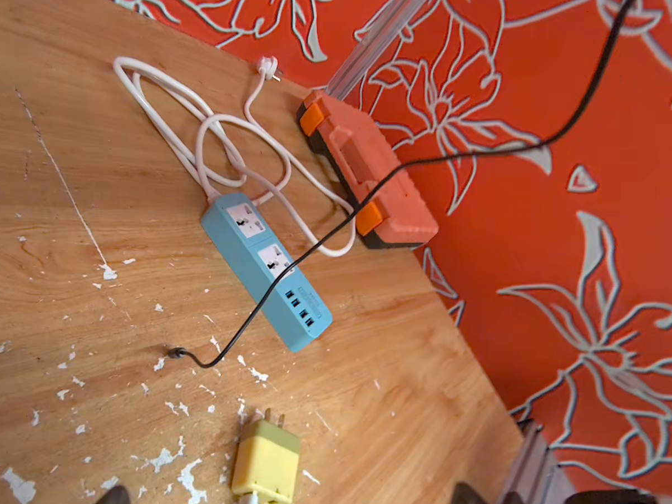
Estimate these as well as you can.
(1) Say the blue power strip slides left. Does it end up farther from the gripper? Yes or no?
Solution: Yes
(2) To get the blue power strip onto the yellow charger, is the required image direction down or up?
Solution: Down
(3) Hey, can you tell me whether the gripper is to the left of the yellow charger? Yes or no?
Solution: No
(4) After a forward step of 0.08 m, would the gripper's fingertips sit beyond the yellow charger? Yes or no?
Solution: No
